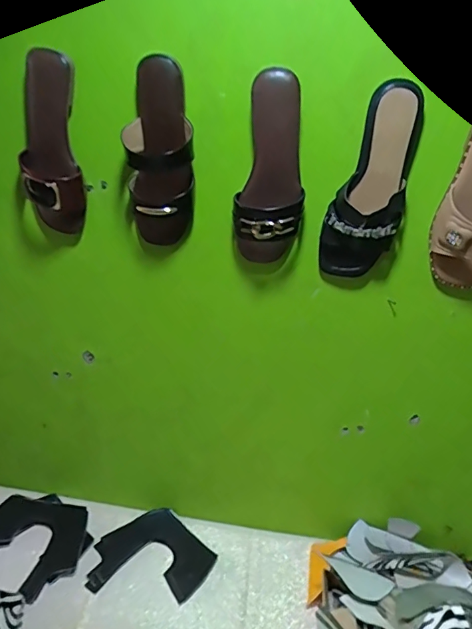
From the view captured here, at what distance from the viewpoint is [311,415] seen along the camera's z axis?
2.761 feet

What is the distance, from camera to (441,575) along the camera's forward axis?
2.608 feet

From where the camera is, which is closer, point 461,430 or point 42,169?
point 42,169

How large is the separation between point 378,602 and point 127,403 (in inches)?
20.48

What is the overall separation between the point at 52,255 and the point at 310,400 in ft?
1.59

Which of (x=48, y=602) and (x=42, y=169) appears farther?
(x=48, y=602)

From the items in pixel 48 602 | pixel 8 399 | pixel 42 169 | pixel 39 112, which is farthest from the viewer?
pixel 8 399

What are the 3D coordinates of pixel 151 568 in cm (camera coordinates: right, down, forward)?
(-14.8, 44.8, 84.4)

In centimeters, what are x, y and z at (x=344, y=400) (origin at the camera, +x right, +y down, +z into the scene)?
(18.2, 14.5, 80.7)

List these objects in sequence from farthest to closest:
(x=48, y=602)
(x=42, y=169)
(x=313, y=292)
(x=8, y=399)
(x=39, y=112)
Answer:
(x=8, y=399), (x=48, y=602), (x=313, y=292), (x=42, y=169), (x=39, y=112)

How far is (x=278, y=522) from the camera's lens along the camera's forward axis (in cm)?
93.1

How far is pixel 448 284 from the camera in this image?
2.203 ft

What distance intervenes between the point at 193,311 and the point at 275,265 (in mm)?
167

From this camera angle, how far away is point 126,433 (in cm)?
91.2

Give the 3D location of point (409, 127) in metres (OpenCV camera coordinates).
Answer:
(0.207, -0.222, 0.571)

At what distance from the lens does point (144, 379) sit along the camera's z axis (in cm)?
85.5

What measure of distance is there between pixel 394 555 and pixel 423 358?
34.9cm

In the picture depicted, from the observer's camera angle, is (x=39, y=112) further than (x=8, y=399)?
No

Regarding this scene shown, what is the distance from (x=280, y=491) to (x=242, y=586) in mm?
174

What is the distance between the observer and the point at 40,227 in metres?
0.67

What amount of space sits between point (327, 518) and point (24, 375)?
611 millimetres

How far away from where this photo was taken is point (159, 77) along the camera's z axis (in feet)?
1.81

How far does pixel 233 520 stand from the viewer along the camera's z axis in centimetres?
94.9
